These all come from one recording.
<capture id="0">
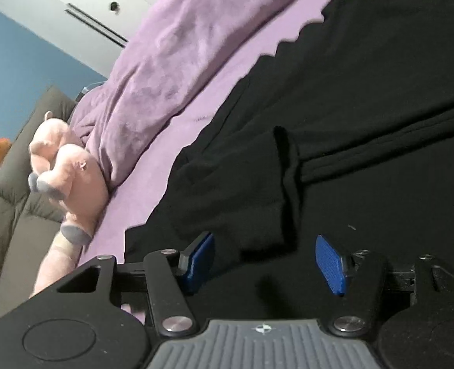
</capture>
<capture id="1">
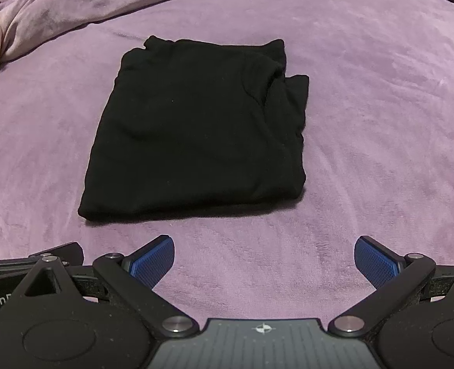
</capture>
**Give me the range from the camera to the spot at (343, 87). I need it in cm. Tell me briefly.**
Looks like 31cm.

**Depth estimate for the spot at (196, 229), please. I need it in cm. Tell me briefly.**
26cm or so.

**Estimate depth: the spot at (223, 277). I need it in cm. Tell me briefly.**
About 24cm.

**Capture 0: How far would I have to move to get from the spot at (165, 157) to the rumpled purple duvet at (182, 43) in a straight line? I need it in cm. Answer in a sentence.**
The distance is about 22cm.

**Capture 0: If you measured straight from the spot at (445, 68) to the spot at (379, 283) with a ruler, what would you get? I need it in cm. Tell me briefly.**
Roughly 14cm.

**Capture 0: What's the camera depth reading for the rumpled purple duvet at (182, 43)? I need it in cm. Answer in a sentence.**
The depth is 50cm.

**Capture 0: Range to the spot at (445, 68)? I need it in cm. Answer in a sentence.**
The depth is 12cm.

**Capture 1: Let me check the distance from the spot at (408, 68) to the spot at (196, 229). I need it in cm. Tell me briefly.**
33cm or so.

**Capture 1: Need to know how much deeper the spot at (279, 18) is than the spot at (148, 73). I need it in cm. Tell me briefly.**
Close to 6cm.

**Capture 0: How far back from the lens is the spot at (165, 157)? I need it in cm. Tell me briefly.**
Depth: 52cm.

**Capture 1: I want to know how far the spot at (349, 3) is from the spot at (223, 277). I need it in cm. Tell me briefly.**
~48cm

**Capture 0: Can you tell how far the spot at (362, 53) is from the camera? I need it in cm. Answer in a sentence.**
The depth is 19cm.

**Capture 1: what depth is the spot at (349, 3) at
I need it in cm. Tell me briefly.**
Depth: 41cm.

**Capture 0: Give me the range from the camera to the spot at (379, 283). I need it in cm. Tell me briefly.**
Looks like 7cm.

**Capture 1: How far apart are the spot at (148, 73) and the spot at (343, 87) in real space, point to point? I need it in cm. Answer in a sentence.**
The distance is about 25cm.

